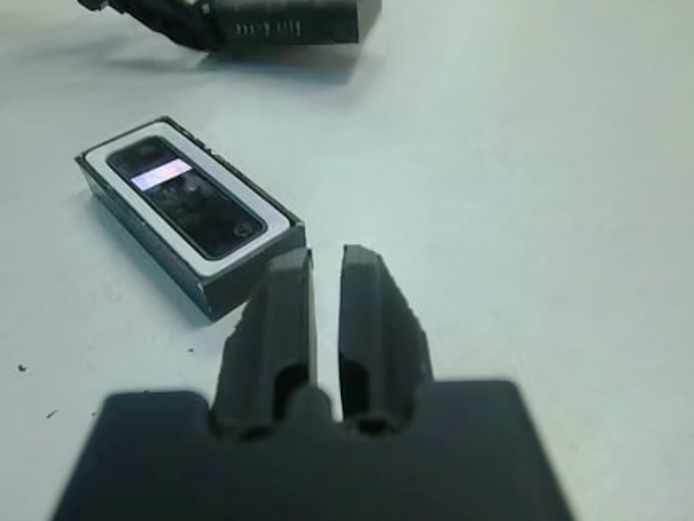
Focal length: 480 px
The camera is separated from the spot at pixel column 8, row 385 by one hundred fifty-eight millimetres.
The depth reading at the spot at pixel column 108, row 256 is one hundred ninety-nine millimetres.
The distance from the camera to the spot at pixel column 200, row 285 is one hundred sixty-five millimetres.
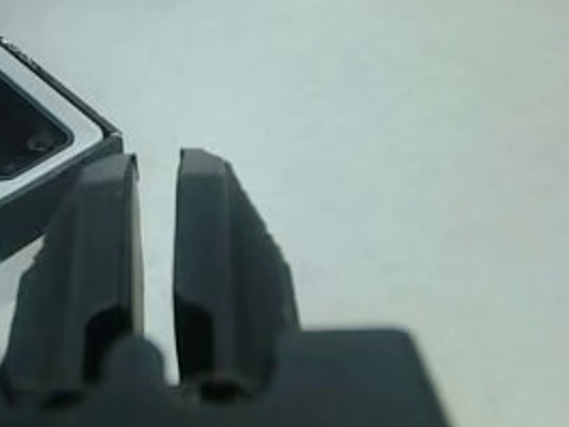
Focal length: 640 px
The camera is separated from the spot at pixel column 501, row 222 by two hundred ten millimetres.
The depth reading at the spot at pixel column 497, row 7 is two hundred ninety-five millimetres.
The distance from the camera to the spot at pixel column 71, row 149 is one hundred seventy-five millimetres.
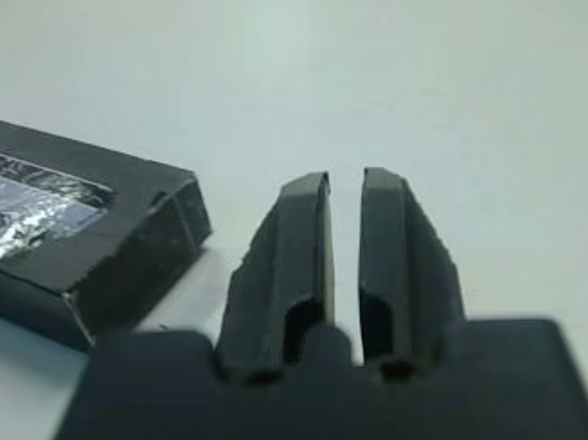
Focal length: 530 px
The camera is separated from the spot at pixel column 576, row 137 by two hundred twenty-one millimetres.
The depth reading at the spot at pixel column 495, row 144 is two hundred twenty-one millimetres.
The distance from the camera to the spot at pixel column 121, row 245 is one hundred fifty-one millimetres.
